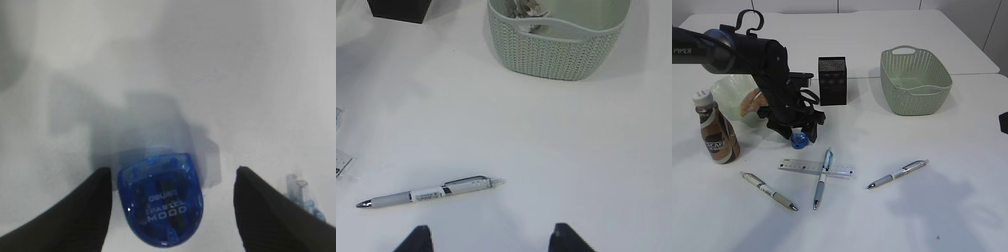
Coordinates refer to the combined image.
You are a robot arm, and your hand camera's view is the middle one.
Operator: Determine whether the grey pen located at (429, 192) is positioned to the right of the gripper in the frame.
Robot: no
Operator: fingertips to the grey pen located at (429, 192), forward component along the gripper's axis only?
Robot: About 220 mm.
